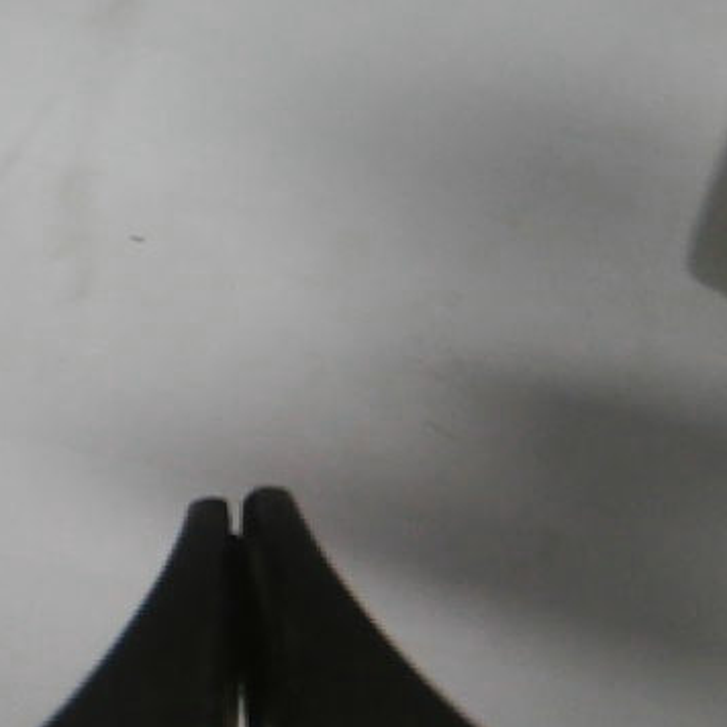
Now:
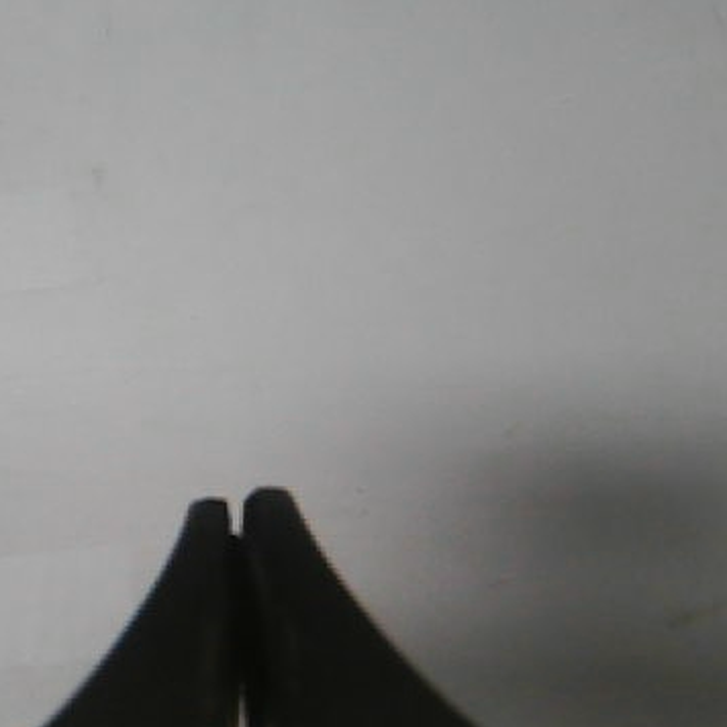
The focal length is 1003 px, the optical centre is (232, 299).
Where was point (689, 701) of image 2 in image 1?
out of view
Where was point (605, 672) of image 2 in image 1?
out of view
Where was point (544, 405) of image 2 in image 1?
out of view
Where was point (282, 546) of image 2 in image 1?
on the gripper
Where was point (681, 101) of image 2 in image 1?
out of view
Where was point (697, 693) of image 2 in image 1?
out of view
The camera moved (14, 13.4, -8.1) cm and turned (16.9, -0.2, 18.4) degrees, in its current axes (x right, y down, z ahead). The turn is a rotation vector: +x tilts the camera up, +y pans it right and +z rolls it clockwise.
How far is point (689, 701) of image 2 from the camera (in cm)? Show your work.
In image 1: out of view, so can't triangulate
Depth by eye: about 26.7 cm
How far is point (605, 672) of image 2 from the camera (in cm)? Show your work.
In image 1: out of view, so can't triangulate
Depth by eye: about 26.9 cm
